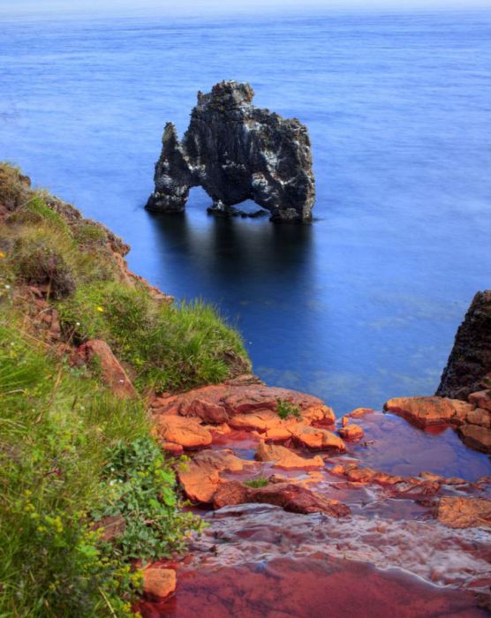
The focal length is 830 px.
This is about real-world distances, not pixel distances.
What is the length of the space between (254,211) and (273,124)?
892 cm

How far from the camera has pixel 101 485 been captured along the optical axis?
23.1ft

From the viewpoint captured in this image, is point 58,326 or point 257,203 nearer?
point 58,326

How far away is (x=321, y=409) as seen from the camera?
1371 centimetres

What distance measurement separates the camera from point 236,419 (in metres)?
12.6

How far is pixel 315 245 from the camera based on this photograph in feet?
169

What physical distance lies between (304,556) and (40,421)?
2601mm

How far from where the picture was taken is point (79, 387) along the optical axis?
8.88m

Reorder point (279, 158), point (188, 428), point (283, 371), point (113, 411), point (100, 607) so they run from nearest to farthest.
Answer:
point (100, 607) → point (113, 411) → point (188, 428) → point (283, 371) → point (279, 158)

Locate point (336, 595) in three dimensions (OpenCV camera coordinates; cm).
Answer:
(75, 236, 680)

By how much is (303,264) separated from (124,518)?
4206 centimetres

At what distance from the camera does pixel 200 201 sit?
57.8 metres

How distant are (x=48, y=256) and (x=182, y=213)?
140 ft

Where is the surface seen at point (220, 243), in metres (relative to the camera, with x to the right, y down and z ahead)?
(-1.56, -4.08, 51.19)

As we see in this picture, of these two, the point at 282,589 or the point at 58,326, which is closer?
the point at 282,589

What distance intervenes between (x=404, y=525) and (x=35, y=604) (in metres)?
4.15

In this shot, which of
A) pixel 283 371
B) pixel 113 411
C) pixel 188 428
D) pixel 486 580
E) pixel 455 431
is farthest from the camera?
pixel 283 371

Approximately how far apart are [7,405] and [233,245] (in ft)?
144

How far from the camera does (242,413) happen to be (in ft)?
42.4

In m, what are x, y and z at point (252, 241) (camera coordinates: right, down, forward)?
(0.41, -4.15, 50.75)

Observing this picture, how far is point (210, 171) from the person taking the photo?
50.3 m

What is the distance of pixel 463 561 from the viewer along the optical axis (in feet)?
25.0

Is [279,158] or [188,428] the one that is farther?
[279,158]
